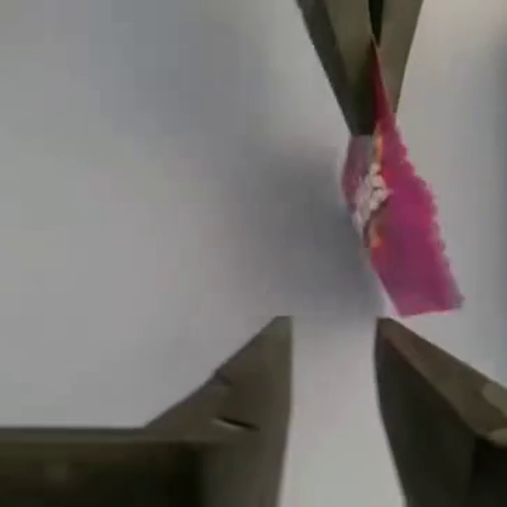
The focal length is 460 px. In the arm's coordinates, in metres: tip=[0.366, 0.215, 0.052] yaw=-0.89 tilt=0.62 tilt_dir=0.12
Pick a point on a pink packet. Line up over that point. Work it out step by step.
Pink packet: pixel (390, 199)
Spot straight below the gripper: (269, 331)
Error right in the image: about 0.008 m
Error up in the image: about 0.030 m
Image right, in the arm's axes = (cos(yaw), sin(yaw)) = (cos(-0.89), sin(-0.89)) = (0.629, -0.777)
Image up, in the arm's axes = (-sin(yaw), cos(yaw)) = (0.777, 0.629)
Move = error right * image right + error up * image up = 0.008 * (0.629, -0.777) + 0.030 * (0.777, 0.629) = (0.028, 0.013) m
Target = tip + move = (0.366, 0.215) + (0.028, 0.013) = (0.394, 0.228) m
Distance to move = sqrt(0.028^2 + 0.013^2) = 0.031 m
Already lined up (within 0.02 m)? 0.031 >= 0.02, so no
